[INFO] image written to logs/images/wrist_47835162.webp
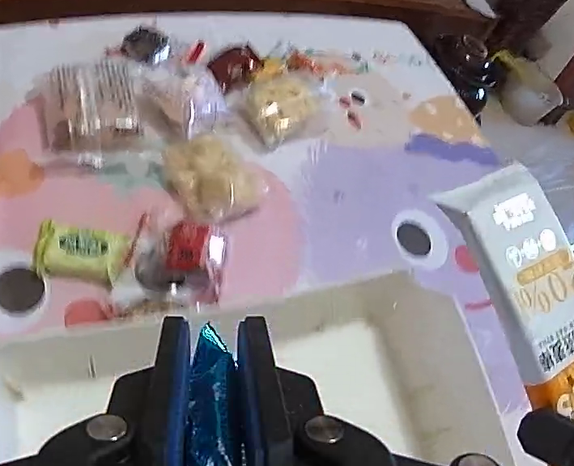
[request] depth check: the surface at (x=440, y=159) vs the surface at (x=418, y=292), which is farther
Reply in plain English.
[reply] The surface at (x=440, y=159) is the more distant one.
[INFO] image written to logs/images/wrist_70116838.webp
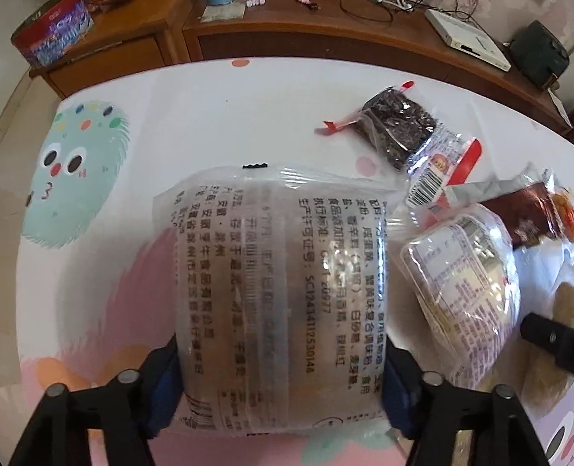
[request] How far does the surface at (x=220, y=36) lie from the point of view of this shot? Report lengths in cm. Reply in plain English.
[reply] Roughly 63.9 centimeters.
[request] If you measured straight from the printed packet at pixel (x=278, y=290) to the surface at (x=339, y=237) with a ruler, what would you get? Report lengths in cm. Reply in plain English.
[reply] I get 2.4 centimeters.
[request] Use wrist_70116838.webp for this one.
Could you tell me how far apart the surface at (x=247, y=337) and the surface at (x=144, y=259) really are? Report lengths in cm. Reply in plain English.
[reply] About 7.8 centimeters, straight-line.
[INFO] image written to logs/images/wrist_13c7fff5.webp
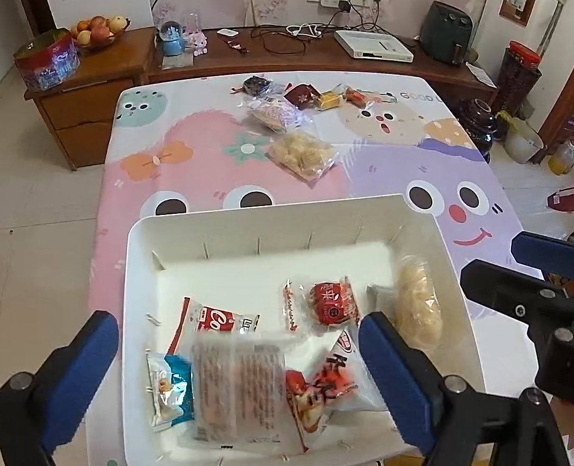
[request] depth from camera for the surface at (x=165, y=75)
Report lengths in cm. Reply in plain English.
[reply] Close to 109.5 centimeters.
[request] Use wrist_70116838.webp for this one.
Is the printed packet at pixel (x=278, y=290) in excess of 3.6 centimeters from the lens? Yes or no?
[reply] Yes
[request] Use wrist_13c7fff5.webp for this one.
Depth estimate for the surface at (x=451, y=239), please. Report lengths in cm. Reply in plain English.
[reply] Looks like 42.1 centimeters.
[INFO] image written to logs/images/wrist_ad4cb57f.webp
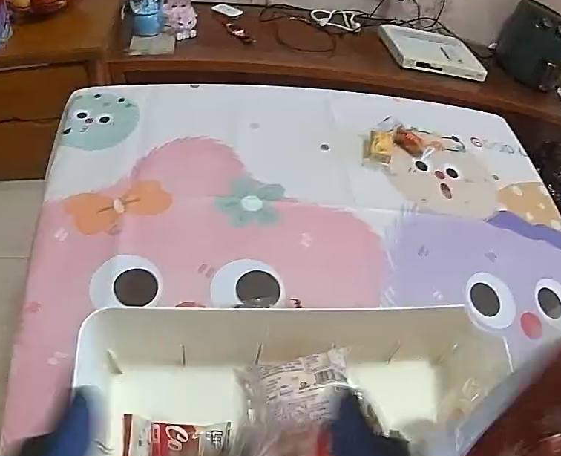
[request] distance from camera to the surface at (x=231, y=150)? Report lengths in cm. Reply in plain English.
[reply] Maybe 52.7 centimeters.
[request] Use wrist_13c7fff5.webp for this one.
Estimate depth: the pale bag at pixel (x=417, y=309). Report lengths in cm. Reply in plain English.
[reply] That's 29.5 centimeters.
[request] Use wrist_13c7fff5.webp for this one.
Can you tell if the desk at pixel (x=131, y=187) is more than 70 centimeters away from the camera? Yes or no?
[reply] No
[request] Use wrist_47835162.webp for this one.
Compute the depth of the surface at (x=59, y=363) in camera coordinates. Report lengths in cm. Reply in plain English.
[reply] The surface at (x=59, y=363) sits about 27.7 centimeters away.
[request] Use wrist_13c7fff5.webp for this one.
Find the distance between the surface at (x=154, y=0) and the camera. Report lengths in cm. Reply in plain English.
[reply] About 110.2 centimeters.
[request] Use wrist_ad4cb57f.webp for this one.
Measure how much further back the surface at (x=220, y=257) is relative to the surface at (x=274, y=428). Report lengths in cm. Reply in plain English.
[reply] Approximately 13.4 centimeters.
